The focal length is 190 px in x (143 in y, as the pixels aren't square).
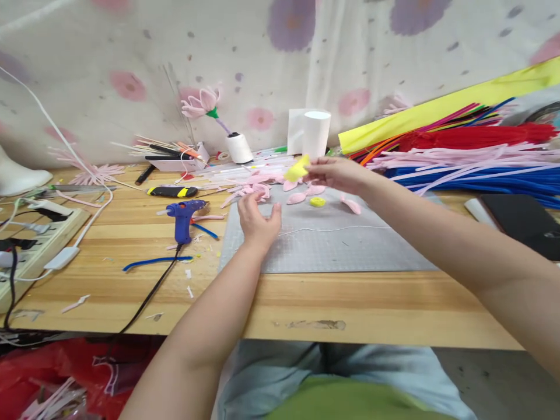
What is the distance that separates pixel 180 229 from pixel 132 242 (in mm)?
138

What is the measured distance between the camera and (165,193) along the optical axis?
1.547 feet

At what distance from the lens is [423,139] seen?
402mm

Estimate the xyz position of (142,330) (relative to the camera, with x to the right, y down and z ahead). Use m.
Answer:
(-0.211, 0.245, 0.269)

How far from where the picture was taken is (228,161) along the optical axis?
560 millimetres

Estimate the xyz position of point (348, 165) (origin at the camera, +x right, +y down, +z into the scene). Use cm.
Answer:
(10.4, -9.1, 29.4)

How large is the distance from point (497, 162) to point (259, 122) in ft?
1.76

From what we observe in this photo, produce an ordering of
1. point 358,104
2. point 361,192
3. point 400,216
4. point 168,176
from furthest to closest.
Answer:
point 168,176 > point 358,104 > point 361,192 > point 400,216

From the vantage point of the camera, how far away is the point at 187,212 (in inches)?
14.13

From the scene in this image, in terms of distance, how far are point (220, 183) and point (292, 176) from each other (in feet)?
0.80

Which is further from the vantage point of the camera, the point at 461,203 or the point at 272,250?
the point at 461,203

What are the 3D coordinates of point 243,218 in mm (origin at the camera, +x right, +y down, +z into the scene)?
(-64, 20, 316)

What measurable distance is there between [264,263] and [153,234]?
269 millimetres

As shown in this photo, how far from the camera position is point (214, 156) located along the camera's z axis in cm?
59.1

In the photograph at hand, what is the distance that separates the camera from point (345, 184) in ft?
1.01

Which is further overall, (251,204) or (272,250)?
(272,250)

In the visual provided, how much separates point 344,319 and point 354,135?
20.82 inches

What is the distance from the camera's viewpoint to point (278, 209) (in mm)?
322

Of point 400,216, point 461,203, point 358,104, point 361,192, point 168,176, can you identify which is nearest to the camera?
point 400,216

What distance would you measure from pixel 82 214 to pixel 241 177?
41.5cm

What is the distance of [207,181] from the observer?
1.651 feet

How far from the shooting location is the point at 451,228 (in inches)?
9.29

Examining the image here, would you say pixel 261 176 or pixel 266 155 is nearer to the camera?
pixel 261 176
